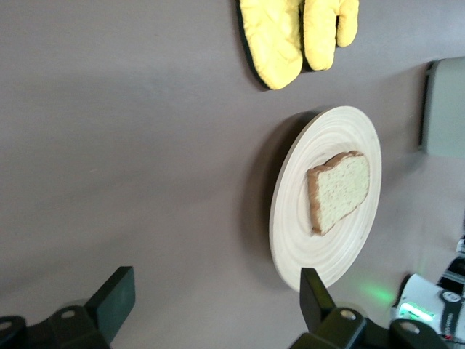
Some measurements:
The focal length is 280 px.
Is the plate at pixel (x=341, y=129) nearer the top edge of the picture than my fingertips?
Yes.

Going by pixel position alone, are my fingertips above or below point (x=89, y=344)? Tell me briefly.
In the picture, the fingertips are above point (x=89, y=344).

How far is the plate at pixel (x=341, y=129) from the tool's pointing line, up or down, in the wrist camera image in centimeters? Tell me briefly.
Estimate: 11.4 cm up.

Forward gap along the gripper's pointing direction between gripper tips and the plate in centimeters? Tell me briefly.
Approx. 29.0 cm.

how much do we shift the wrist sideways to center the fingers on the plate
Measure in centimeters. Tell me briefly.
About 17.9 cm right, I think.

